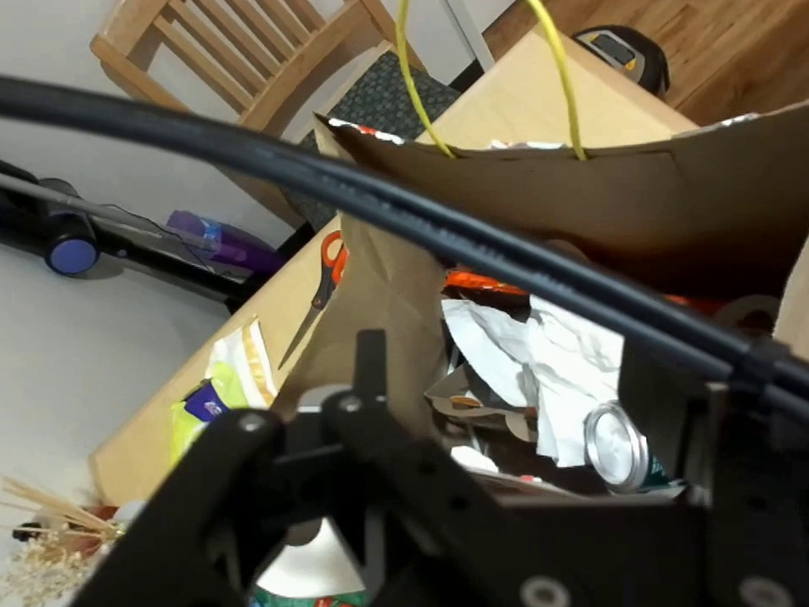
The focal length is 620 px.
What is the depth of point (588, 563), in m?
0.085
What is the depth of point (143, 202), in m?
1.437
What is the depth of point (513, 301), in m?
0.458
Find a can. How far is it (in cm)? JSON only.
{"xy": [623, 461], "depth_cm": 37.6}
